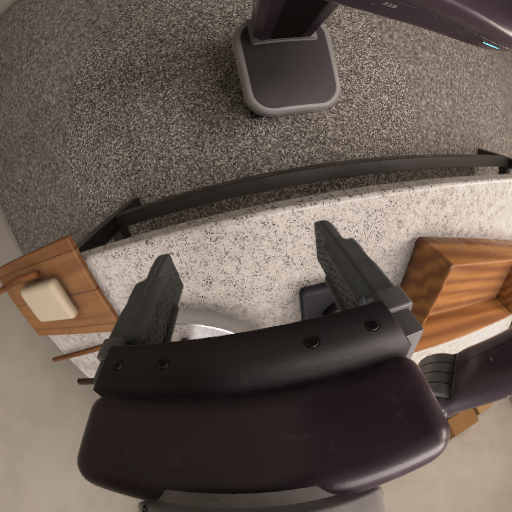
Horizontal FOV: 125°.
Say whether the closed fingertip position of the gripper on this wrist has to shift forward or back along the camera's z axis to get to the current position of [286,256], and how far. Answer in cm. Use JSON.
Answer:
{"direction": "forward", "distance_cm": 27.5}

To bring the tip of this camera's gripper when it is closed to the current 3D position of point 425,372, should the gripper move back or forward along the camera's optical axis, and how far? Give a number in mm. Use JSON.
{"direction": "forward", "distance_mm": 29}

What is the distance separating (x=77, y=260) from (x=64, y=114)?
1.197 m

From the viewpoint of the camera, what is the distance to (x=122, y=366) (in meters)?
0.061

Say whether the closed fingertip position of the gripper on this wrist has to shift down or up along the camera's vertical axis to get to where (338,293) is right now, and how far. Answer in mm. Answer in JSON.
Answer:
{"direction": "down", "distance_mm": 20}

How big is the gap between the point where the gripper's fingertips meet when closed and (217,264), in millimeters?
281

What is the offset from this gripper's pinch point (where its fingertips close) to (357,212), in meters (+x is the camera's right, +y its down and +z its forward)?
(0.190, -0.078, 0.238)

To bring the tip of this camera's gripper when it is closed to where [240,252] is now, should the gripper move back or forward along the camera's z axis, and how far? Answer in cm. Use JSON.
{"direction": "forward", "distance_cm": 26.4}

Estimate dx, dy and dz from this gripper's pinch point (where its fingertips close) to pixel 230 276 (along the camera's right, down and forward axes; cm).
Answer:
(-4.1, 3.9, 28.9)

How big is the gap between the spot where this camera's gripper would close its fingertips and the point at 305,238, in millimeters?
277

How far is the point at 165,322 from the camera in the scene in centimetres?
12.0

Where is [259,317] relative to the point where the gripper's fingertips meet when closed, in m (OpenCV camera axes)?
(0.015, 0.135, 0.350)

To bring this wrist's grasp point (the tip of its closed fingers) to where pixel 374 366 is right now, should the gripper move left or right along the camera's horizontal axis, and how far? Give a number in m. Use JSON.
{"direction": "right", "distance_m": 0.037}

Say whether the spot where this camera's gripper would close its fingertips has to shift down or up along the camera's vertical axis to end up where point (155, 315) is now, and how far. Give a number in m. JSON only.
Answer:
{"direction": "down", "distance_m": 0.031}

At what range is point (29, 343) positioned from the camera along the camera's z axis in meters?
1.139

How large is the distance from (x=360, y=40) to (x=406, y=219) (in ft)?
3.801

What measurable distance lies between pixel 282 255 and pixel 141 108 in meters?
1.096

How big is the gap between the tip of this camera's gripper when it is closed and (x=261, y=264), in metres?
0.281

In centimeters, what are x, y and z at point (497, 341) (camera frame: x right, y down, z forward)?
(21.3, 7.5, 11.8)

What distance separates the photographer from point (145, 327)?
0.309 feet
